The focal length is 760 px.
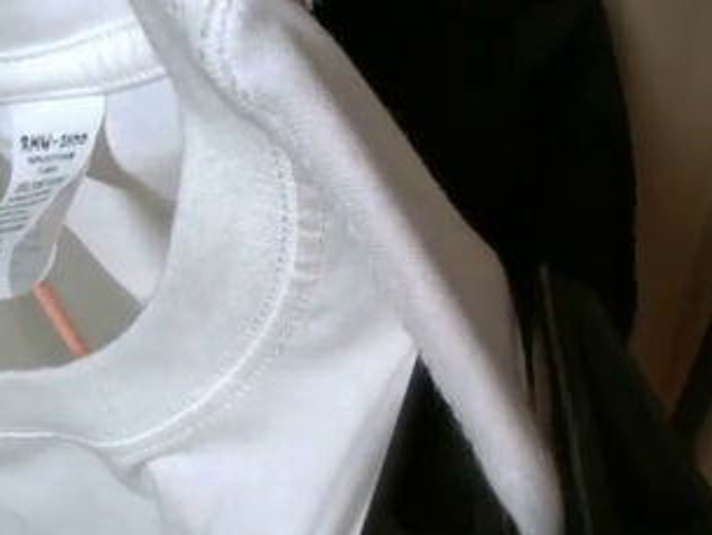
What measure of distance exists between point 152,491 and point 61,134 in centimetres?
8.1

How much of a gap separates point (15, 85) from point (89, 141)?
19mm

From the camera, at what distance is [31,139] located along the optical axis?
0.599 ft

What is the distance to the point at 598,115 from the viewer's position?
1.765 feet

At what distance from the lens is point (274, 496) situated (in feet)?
0.482

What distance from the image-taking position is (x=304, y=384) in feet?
0.453

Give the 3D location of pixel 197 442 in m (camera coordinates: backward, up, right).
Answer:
(-0.155, -0.035, -0.031)

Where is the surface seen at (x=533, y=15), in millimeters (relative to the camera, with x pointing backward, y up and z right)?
(-515, 171, 121)

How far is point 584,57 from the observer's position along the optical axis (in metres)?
0.522

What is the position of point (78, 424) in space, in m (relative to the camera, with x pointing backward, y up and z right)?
(-0.173, -0.035, -0.061)

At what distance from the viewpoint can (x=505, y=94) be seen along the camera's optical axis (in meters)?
0.542

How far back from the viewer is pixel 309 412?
0.457 ft

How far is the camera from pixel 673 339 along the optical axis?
838 mm

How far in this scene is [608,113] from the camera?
537mm
